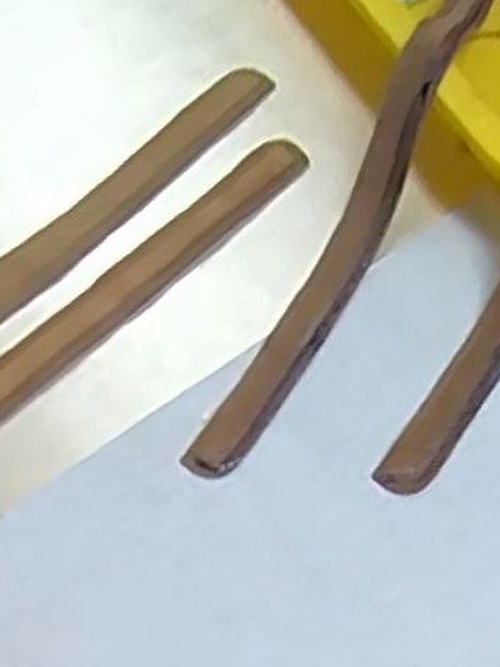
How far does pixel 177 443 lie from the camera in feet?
1.22

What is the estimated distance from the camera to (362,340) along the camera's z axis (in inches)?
15.36

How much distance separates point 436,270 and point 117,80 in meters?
0.15

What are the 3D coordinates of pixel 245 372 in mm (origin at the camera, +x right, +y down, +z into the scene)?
(-1, 14, 386)

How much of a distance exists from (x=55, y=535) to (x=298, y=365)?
104 mm

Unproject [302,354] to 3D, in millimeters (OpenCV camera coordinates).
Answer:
(19, 8, 388)

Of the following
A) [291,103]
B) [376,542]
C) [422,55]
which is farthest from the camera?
[291,103]

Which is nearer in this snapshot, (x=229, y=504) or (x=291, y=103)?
(x=229, y=504)

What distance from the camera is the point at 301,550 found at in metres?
0.35

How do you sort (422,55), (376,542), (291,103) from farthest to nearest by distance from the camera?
(291,103), (422,55), (376,542)

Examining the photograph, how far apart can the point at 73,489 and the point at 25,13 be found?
0.708 ft

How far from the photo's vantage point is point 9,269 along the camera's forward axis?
40.3 centimetres

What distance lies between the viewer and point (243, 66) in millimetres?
450

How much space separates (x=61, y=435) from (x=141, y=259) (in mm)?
74

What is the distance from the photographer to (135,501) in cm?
36.3

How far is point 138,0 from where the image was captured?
47.1 cm

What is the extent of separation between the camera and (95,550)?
0.35 metres

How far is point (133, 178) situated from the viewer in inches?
16.73

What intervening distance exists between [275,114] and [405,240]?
3.00 inches

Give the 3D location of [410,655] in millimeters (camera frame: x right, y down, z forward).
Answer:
(51, 103, 337)

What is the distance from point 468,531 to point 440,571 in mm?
17

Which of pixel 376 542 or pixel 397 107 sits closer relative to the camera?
pixel 376 542
